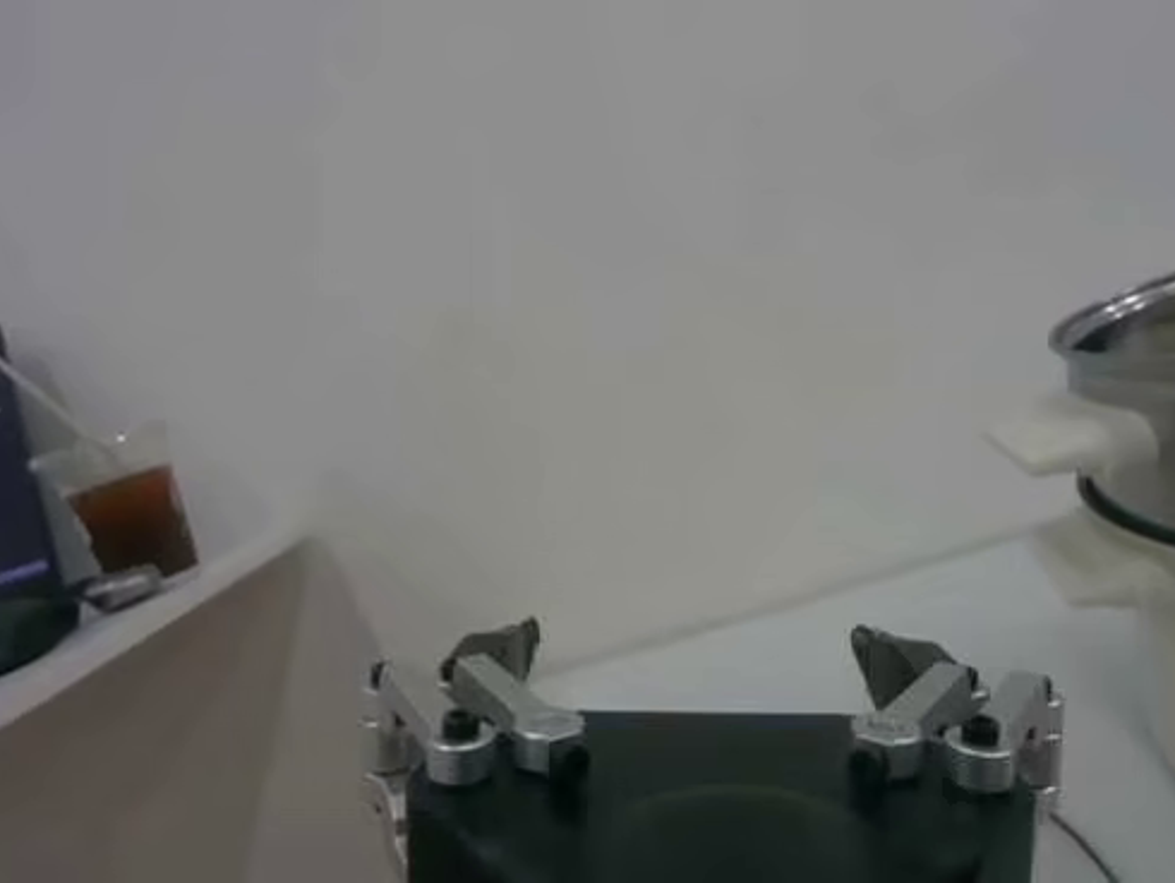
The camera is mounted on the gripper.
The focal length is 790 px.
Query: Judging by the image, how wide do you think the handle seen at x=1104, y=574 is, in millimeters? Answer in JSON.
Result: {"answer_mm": 32}
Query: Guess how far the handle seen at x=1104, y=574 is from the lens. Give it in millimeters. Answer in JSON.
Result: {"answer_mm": 312}
